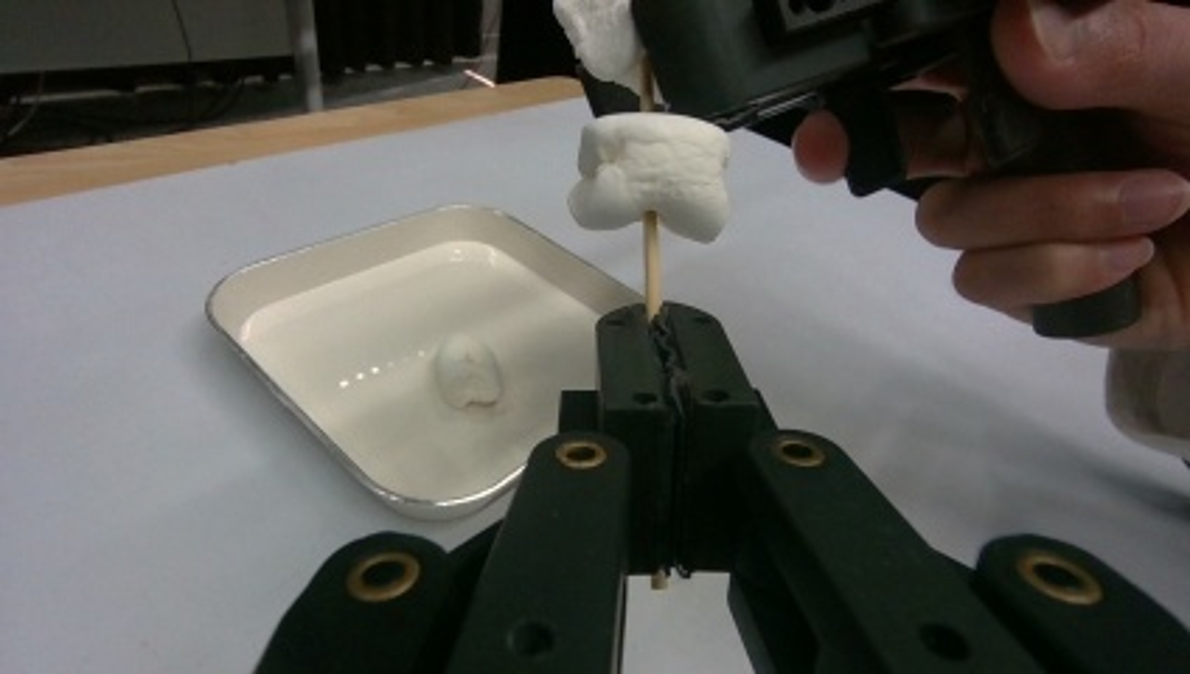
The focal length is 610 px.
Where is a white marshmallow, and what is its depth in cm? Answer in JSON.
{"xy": [680, 158], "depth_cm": 10.7}
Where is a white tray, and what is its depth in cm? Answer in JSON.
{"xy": [335, 315], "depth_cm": 26.1}
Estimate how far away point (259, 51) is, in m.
1.478
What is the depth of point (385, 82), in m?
2.046
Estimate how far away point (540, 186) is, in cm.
39.5
